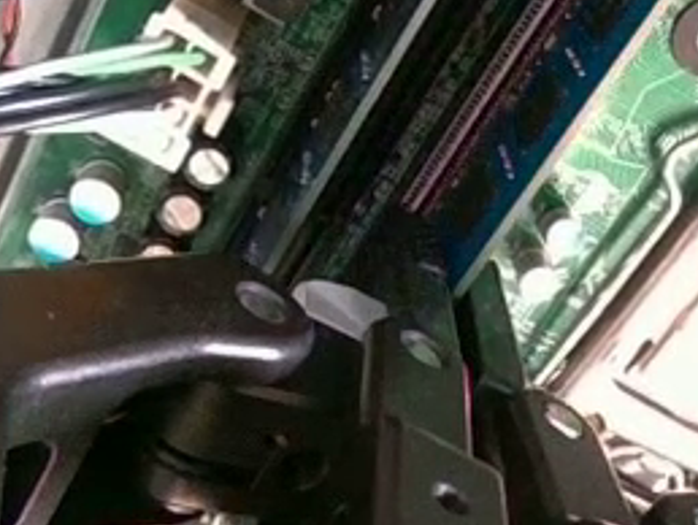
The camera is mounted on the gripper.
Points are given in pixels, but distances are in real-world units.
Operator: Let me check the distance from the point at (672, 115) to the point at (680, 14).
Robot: 0.6 in
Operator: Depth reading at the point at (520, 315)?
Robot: 7.1 in
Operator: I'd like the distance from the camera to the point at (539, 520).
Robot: 4.4 in
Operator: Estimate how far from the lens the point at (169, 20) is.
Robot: 5.4 in
